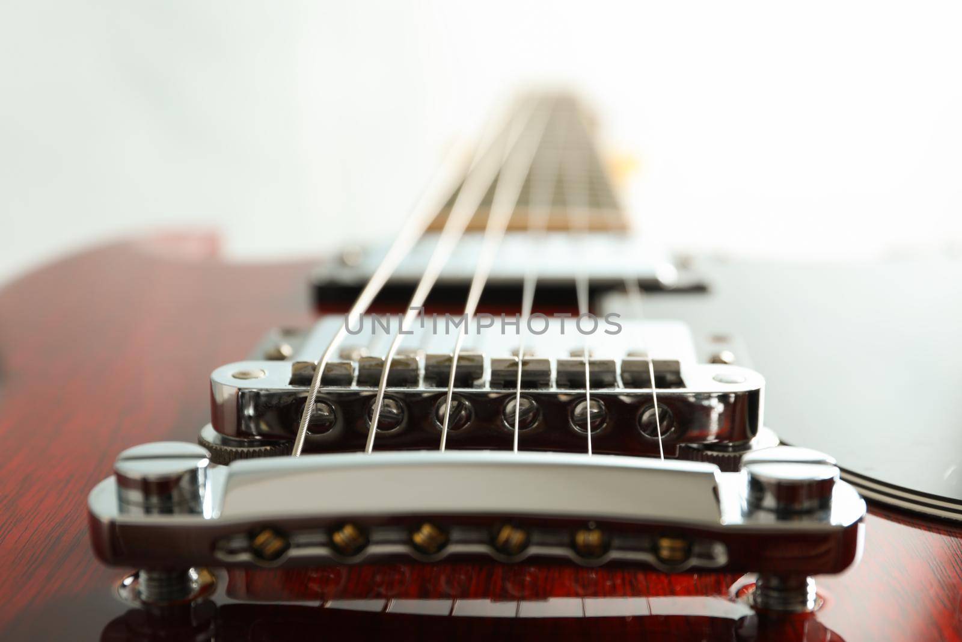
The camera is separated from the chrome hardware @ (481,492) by 7.5 in.
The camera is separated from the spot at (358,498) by 7.5 in.
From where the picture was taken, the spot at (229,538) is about 7.5 in away.
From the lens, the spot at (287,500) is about 7.5 in away.
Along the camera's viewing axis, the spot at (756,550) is 7.5 in out.
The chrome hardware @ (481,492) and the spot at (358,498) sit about 0.7 in from each other.
